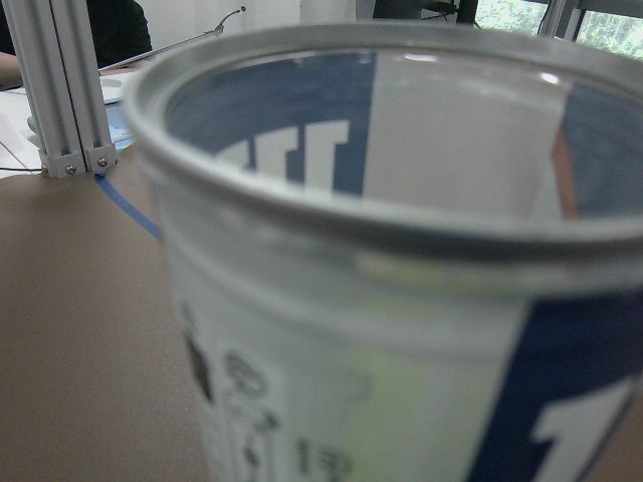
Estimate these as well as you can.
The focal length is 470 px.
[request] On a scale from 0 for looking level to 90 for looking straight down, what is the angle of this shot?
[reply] 34°.
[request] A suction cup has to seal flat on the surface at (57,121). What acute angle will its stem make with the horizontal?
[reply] 0°.
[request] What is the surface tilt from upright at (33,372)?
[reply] 90°.
